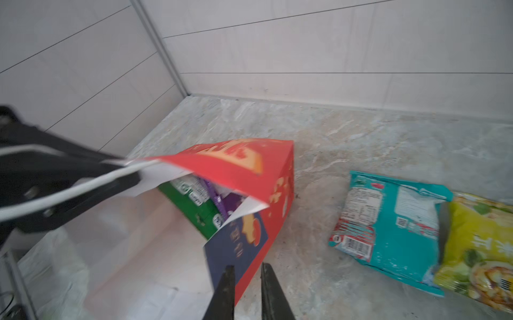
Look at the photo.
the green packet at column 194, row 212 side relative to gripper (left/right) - left
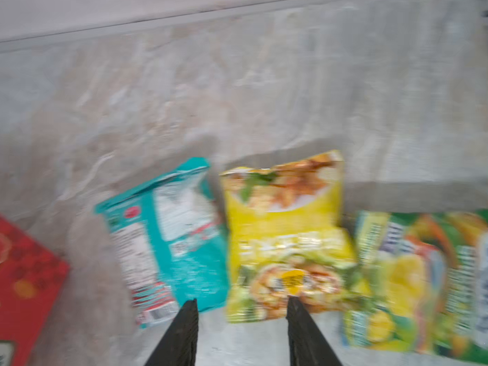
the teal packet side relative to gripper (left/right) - left
